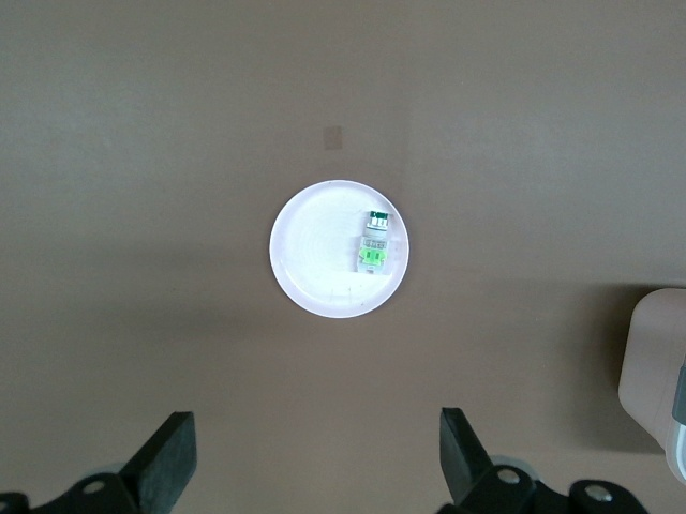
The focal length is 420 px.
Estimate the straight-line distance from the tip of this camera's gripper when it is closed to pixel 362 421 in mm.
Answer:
476

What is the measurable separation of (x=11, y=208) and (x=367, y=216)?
48.0 centimetres

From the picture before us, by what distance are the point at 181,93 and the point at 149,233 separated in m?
0.190

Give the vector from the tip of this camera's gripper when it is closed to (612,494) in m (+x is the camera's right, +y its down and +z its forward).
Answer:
(0.070, -0.010, -0.071)

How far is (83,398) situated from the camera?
59.9 centimetres

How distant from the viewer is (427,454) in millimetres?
616

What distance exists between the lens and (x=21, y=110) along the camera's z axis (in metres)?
0.537

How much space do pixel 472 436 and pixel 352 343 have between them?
0.467m

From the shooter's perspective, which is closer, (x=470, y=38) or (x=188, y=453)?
(x=188, y=453)

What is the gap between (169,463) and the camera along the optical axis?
0.424 ft

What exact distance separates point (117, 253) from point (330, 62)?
0.384 metres

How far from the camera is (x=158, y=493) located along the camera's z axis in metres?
0.121

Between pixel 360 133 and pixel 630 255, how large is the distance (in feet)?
1.343

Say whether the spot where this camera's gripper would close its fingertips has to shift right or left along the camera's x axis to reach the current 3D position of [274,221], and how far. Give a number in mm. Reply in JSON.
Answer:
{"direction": "left", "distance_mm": 86}

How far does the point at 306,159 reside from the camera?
1.801ft

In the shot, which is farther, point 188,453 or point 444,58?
point 444,58

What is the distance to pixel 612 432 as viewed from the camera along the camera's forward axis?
0.613m

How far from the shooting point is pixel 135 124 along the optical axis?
0.541m

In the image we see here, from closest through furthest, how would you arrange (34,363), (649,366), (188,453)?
(188,453), (649,366), (34,363)

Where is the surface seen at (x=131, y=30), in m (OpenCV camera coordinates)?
(-0.273, -0.294, 0.523)

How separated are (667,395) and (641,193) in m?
0.262

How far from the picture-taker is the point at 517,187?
556 mm

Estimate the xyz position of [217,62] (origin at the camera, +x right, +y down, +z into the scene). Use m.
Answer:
(-0.166, -0.256, 0.529)

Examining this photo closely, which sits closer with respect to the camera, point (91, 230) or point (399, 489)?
point (91, 230)

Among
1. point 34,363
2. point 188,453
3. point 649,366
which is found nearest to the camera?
point 188,453

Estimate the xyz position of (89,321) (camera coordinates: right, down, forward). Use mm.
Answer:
(-362, 85, 581)

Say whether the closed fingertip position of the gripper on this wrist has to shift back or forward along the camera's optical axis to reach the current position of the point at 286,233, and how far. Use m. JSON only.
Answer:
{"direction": "forward", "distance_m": 0.395}
